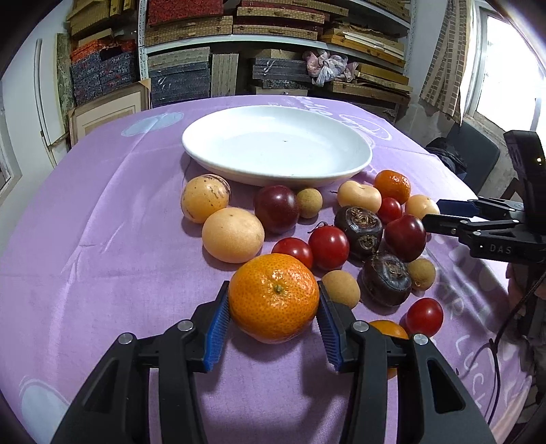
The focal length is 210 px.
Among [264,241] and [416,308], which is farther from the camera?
[264,241]

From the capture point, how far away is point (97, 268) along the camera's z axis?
0.448 ft

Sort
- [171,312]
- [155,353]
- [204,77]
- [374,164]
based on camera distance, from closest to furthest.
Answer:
[155,353] → [171,312] → [374,164] → [204,77]

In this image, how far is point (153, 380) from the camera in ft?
0.297

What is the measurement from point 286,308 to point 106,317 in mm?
137

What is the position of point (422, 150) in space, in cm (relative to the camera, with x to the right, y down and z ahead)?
(38.5, -21.2, 41.1)

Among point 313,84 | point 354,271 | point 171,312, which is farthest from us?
point 313,84

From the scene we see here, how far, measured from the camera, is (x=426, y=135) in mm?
1210

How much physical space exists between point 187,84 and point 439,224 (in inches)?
56.83

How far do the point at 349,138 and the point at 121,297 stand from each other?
1.147 ft

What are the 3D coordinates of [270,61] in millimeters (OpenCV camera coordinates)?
(-25, -1088, 1006)

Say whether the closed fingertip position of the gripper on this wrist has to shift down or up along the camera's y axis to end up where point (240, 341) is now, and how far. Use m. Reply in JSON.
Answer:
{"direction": "down", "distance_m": 0.033}

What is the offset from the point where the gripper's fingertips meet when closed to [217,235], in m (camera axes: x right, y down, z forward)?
(-0.038, -0.033, 0.009)

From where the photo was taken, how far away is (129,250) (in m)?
0.154

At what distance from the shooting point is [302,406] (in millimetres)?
91

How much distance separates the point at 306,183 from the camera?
188 millimetres

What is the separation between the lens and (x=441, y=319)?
104mm

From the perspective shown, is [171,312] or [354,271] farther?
[354,271]

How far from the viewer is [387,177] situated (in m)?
0.204

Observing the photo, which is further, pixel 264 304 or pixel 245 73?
pixel 245 73

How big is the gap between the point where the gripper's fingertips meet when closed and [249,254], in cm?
3.0

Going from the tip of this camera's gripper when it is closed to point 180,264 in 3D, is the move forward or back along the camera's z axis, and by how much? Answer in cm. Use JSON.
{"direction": "forward", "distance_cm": 2.2}

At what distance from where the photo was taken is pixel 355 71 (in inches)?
40.85

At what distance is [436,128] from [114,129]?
188.1cm

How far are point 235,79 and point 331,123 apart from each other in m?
1.154

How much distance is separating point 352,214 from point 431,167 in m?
0.350

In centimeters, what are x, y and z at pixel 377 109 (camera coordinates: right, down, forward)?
(78.9, -93.9, 126.3)
